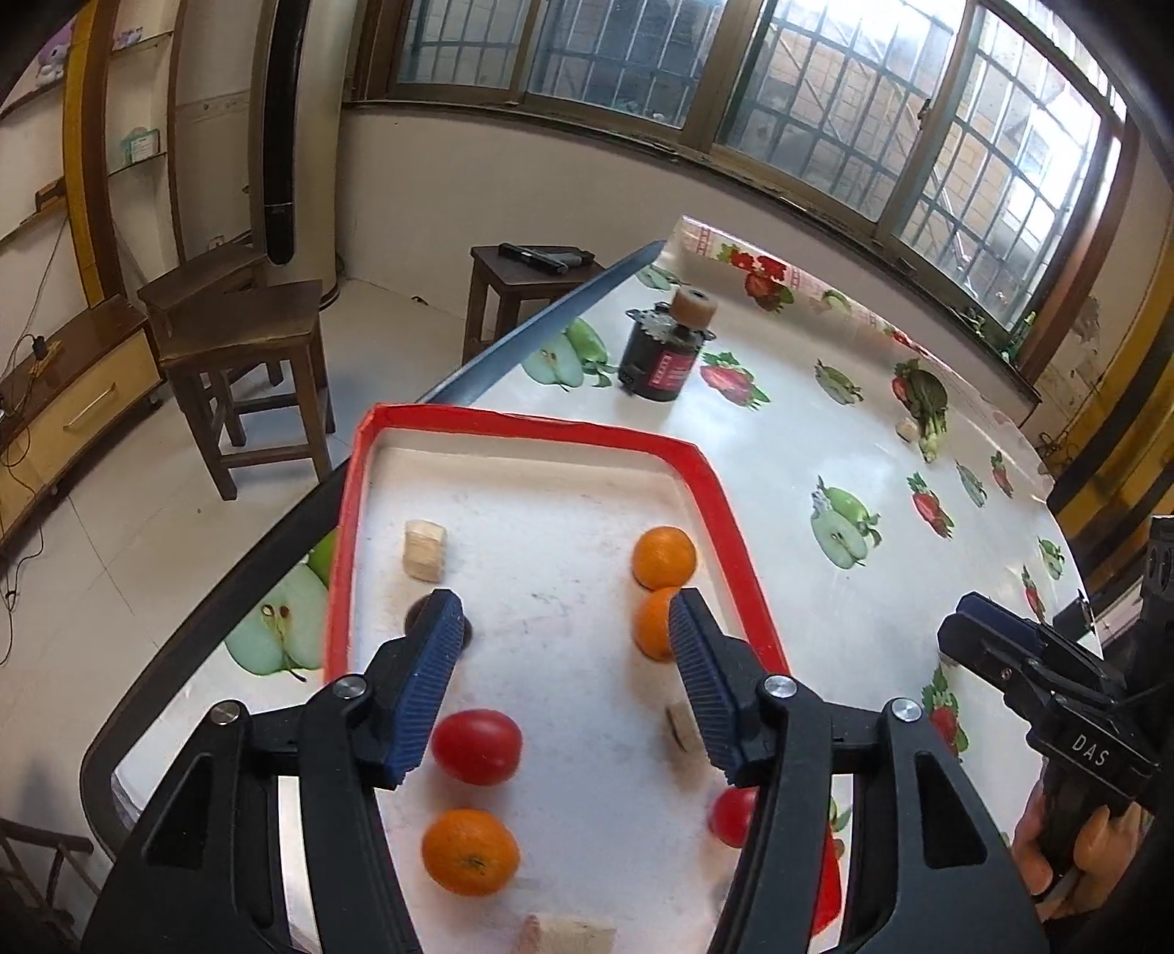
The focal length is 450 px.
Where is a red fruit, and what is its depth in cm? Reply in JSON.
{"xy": [475, 743], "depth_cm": 13.9}
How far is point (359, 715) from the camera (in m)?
0.069
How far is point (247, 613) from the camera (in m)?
0.159
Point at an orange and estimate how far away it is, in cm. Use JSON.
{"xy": [666, 555], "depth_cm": 22.1}
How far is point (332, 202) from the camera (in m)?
1.382
